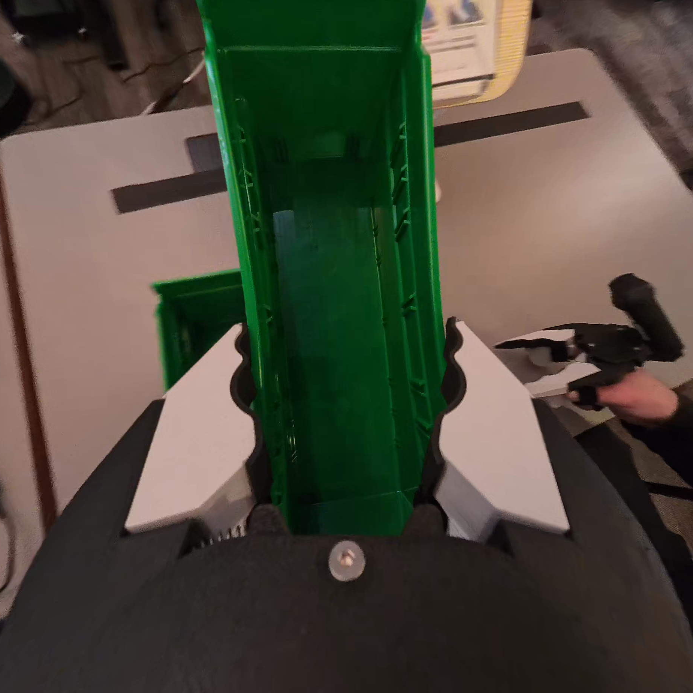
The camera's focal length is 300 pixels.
**Question:** Give me the range from the camera to the point at (278, 381). [m] Roughly is fine.
**Answer:** 0.17 m.

**Question:** Is the point at (46, 529) in front of the point at (256, 523), as seen from the camera? True or false?
**Answer:** False.

**Question:** What is the distance between the camera and the point at (109, 144) (m)? Roughly is fine.
**Answer:** 0.51 m.

**Question:** How far off is the point at (600, 631) from whoever took this picture (m)? Roughly is fine.
**Answer:** 0.04 m.

**Question:** The point at (266, 247) and the point at (256, 523): distance (m)? Roughly is fine.
**Answer:** 0.16 m.

**Question:** How much distance separates the camera from the point at (170, 428) (m)? Roughly is fine.
**Answer:** 0.08 m.

**Question:** Measure how far the point at (109, 144) and the point at (170, 428) are from each other. [m] Roughly is fine.
**Answer:** 0.66 m.

